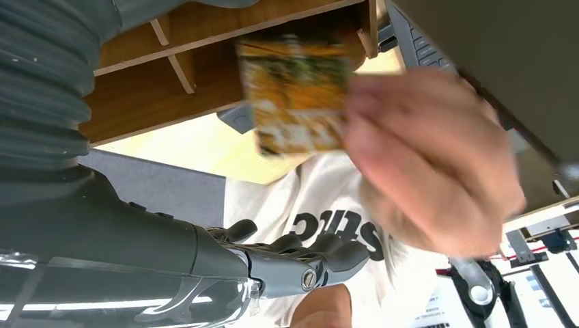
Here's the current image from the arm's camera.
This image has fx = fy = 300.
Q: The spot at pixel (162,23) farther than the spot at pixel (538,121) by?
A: ~52 millimeters.
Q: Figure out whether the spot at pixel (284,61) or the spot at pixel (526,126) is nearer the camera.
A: The spot at pixel (526,126).
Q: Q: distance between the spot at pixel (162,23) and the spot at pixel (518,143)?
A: ~2929 millimeters.
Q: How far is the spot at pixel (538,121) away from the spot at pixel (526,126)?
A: ~3 millimeters.
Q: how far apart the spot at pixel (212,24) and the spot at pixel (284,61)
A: ~41 millimeters.
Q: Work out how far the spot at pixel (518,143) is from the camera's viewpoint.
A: ~2352 millimeters.
